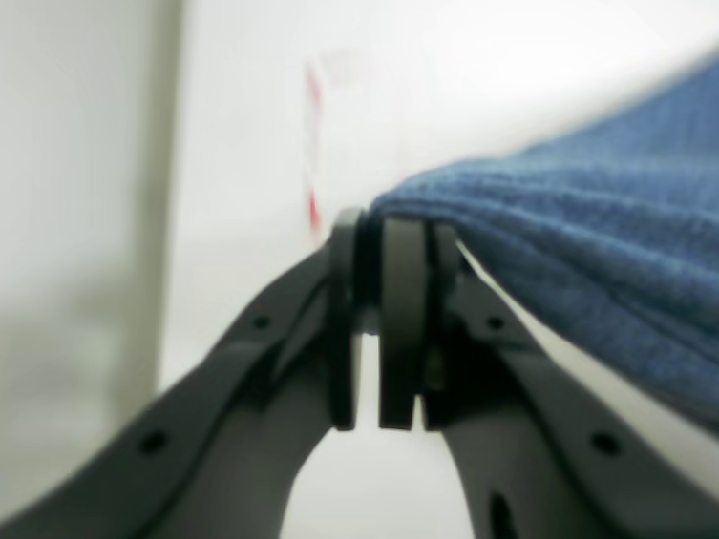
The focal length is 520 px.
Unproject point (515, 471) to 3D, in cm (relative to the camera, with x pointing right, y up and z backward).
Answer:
(2.2, -2.9, -7.3)

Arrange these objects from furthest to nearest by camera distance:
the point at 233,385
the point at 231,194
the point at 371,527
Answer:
the point at 231,194 → the point at 371,527 → the point at 233,385

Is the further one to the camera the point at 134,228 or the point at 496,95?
the point at 134,228

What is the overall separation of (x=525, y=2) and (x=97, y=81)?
416mm

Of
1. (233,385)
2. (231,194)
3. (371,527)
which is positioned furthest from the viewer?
(231,194)

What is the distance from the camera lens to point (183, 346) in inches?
18.29

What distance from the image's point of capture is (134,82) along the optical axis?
564mm

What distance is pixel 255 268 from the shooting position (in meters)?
0.450

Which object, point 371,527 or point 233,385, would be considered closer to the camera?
point 233,385

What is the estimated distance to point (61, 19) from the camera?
0.510 metres

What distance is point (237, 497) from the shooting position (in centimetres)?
7.1

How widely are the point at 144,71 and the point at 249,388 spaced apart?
1.936 ft

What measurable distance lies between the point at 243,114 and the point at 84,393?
31.5 cm

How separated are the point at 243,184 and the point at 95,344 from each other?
0.734 ft

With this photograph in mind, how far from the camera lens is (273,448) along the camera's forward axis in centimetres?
8.3

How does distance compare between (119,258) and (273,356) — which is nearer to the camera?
(273,356)

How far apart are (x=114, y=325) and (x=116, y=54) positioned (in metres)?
0.280

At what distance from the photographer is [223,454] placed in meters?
0.067

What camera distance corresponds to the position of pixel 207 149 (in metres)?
0.526

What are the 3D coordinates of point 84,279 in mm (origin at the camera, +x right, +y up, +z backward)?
(-268, -9, -521)

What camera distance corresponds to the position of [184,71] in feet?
1.908

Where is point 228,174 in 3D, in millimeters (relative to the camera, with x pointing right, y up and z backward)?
(-123, 90, -500)

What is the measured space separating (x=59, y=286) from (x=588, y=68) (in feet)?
1.615
